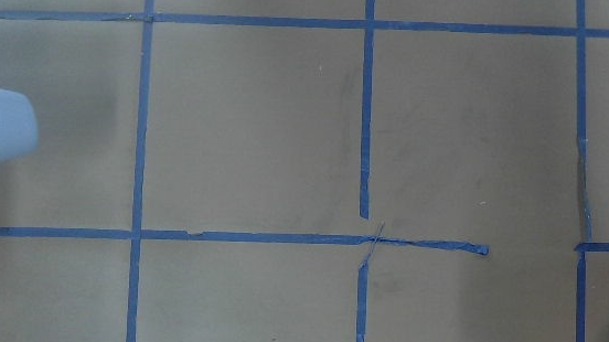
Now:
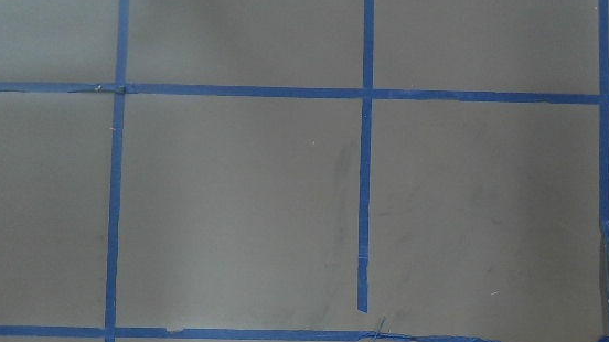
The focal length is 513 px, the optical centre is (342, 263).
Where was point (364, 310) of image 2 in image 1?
[365, 217]
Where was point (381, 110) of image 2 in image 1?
[381, 40]
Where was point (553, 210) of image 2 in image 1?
[535, 129]
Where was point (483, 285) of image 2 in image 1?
[473, 195]
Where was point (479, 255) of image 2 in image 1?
[469, 168]
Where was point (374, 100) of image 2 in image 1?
[375, 30]
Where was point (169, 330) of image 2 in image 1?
[190, 233]
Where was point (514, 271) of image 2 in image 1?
[500, 184]
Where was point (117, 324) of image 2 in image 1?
[143, 227]
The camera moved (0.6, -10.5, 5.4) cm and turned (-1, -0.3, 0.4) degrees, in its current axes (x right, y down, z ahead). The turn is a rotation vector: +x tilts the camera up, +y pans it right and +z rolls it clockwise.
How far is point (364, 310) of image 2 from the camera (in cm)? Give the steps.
In image 1: (365, 217)
Lens distortion: small
With the camera's turn undone = (365, 217) rotated by (1, 0.3, -0.4) degrees = (367, 208)
Shift in y = 208 − 310 = -102 px
Pixels from centre = 208 − 263 = -55 px
Depth = (focal length × move down − pixels from centre × move ahead) ÷ shift = (513 × (-10.5) − (-55) × 5.4) ÷ (-102) = (-5386.5 − (-297)) ÷ (-102) = -5089.5 ÷ (-102) = 49.9 cm
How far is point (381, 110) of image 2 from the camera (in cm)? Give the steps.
In image 1: (381, 40)
Lens distortion: small
With the camera's turn undone = (381, 40) rotated by (1, 0.3, -0.4) degrees = (382, 29)
Shift in y = 29 − 110 = -81 px
Pixels from centre = 29 − 263 = -234 px
Depth = (focal length × move down − pixels from centre × move ahead) ÷ shift = (513 × (-10.5) − (-234) × 5.4) ÷ (-81) = (-5386.5 − (-1263.6)) ÷ (-81) = -4122.9 ÷ (-81) = 50.9 cm
